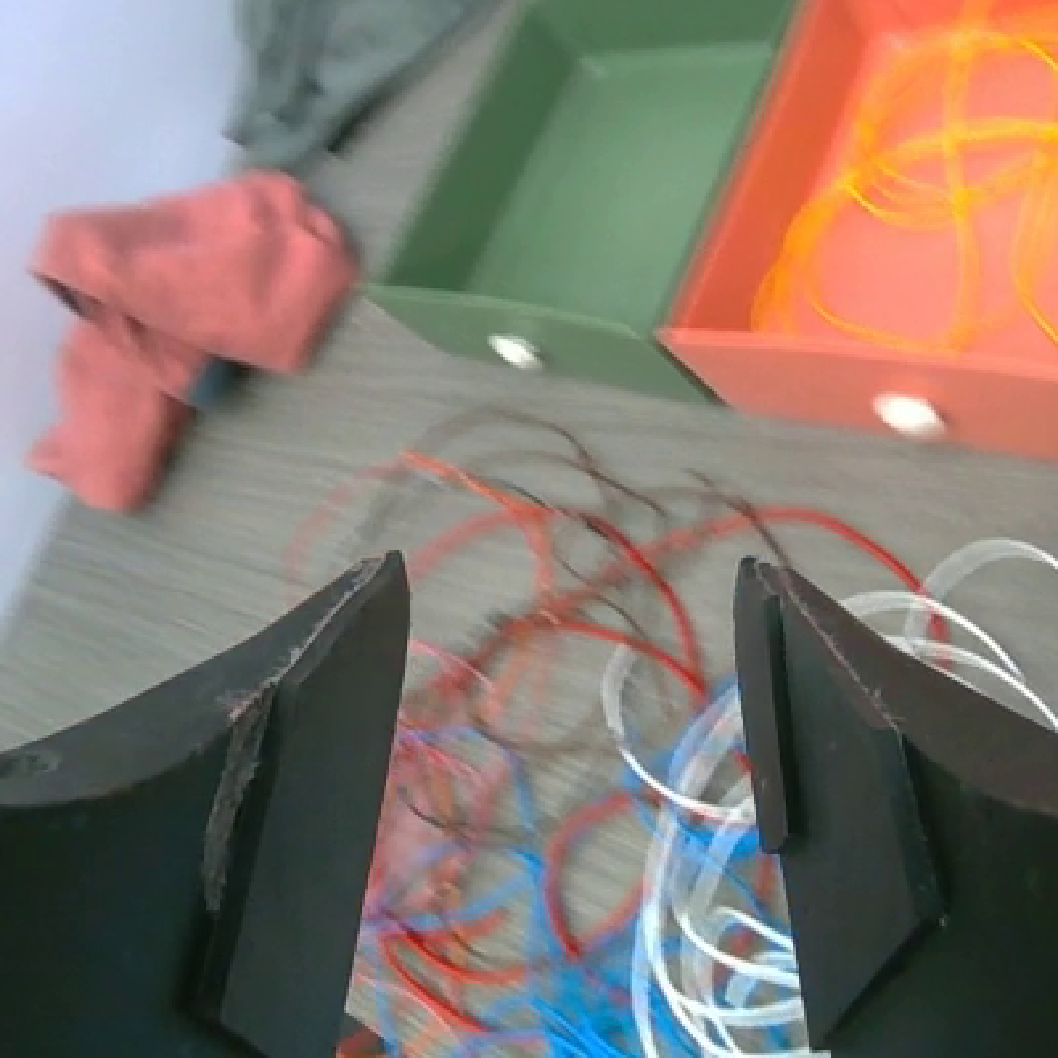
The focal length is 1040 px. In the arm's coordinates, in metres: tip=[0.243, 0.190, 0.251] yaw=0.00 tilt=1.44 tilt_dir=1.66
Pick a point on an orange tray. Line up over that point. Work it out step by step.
Orange tray: pixel (1006, 392)
Spot straight below the gripper: (1005, 852)
Error right in the picture ≈ 0.039 m
Error up in the picture ≈ 0.122 m
Picture right, in the arm's axes = (cos(yaw), sin(yaw)) = (cos(0.00), sin(0.00)) = (1.000, 0.000)
Picture up, in the arm's axes = (-sin(yaw), cos(yaw)) = (0.000, 1.000)
Move = error right × picture right + error up × picture up = 0.039 × (1.000, 0.000) + 0.122 × (0.000, 1.000) = (0.039, 0.122) m
Target = tip + move = (0.243, 0.190) + (0.039, 0.122) = (0.282, 0.312) m
Length of the move = √(0.039² + 0.122²) = 0.128 m
Lined up already (within 0.02 m)? 0.128 ≥ 0.02, so no
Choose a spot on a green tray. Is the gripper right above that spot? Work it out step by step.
Green tray: pixel (543, 255)
Spot straight below the gripper: (1005, 852)
Error right in the picture ≈ -0.173 m
Error up in the picture ≈ 0.316 m
Picture right, in the arm's axes = (cos(yaw), sin(yaw)) = (cos(0.00), sin(0.00)) = (1.000, 0.000)
Picture up, in the arm's axes = (-sin(yaw), cos(yaw)) = (0.000, 1.000)
Move = error right × picture right + error up × picture up = -0.173 × (1.000, 0.000) + 0.316 × (0.000, 1.000) = (-0.173, 0.316) m
Target = tip + move = (0.243, 0.190) + (-0.173, 0.316) = (0.070, 0.506) m
Length of the move = √((-0.173)² + 0.316²) = 0.360 m
Lined up (within 0.02 m)? 0.360 ≥ 0.02, so no
